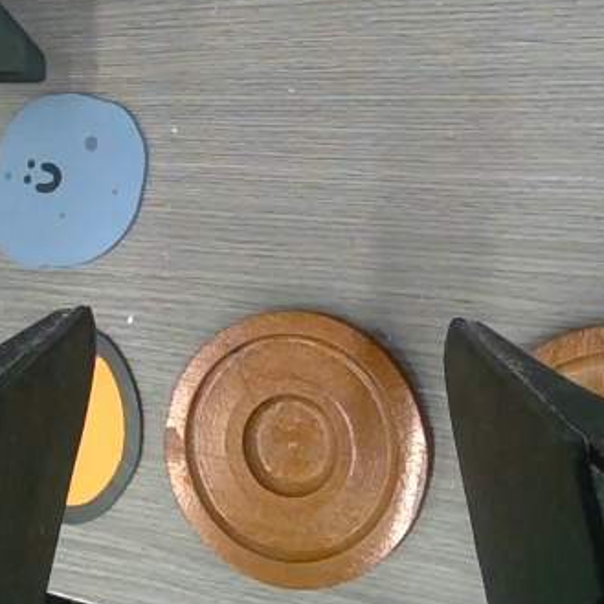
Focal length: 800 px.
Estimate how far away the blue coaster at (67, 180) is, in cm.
37.2
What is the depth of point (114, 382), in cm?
35.3
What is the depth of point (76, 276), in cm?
36.6
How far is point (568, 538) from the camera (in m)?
0.086
